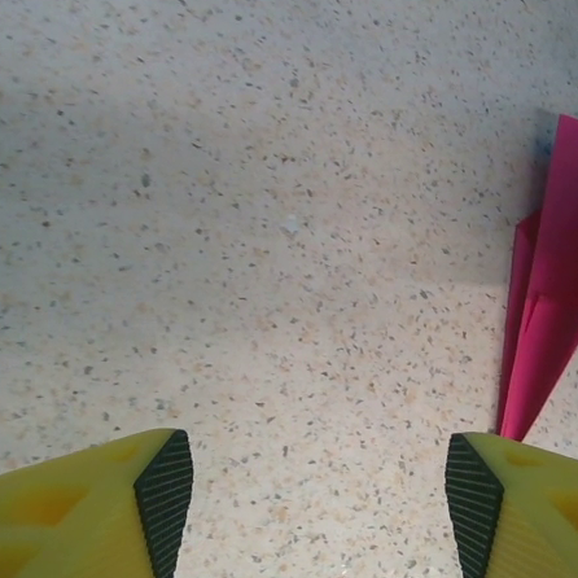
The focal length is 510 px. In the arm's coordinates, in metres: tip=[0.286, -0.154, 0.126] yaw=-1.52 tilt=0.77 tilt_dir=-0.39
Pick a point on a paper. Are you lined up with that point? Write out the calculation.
Paper: pixel (573, 245)
Where the gripper would land if lowered vertically: (207, 412)
Error right in the image ~ 0.198 m
Error up in the image ~ 0.087 m
Image right, in the arm's axes = (cos(yaw), sin(yaw)) = (cos(-1.52), sin(-1.52)) = (0.051, -0.999)
Image up, in the arm's axes = (-sin(yaw), cos(yaw)) = (0.999, 0.051)
Move = error right * image right + error up * image up = 0.198 * (0.051, -0.999) + 0.087 * (0.999, 0.051) = (0.097, -0.193) m
Goal = tip + move = (0.286, -0.154) + (0.097, -0.193) = (0.383, -0.347) m
Distance to move = sqrt(0.097**2 + (-0.193)**2) = 0.216 m
Lined up (within 0.02 m)? 0.216 >= 0.02, so no
